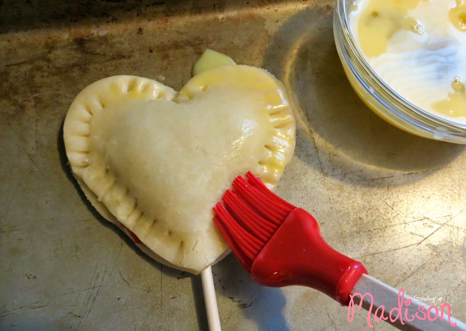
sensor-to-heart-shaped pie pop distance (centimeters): 16.4
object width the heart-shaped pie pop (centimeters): 8.7
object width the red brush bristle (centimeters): 3.2
